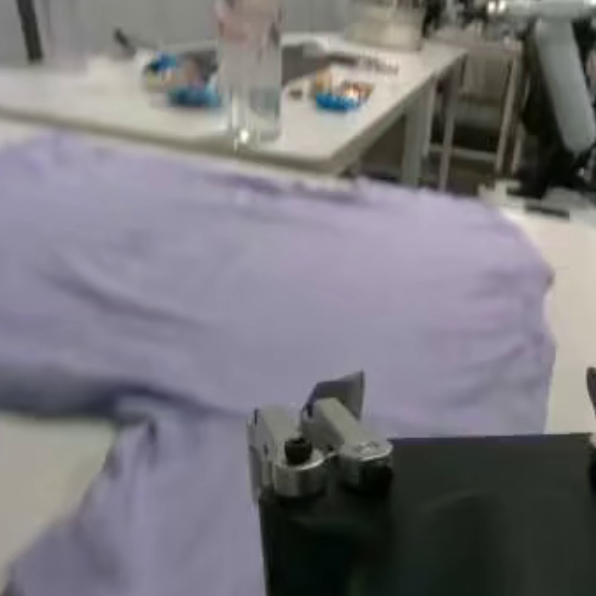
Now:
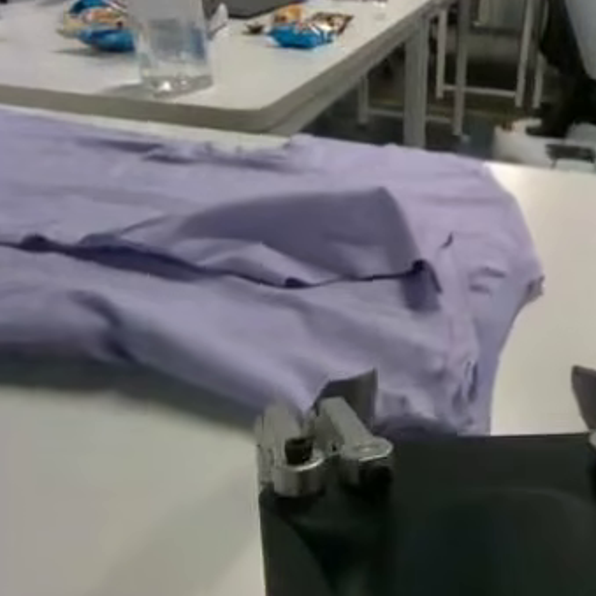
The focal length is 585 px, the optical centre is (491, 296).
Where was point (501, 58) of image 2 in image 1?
[484, 125]
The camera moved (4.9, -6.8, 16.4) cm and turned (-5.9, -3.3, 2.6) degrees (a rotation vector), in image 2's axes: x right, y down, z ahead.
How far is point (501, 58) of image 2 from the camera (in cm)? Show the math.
In image 1: (484, 125)
Lens distortion: small
Corrected for the turn = (484, 125) rotated by (5.9, 3.3, -2.6) degrees = (509, 57)
Disparity in x = 509 − 501 = 8 px, too small to triangulate
Depth by eye ≈ 447.1 cm
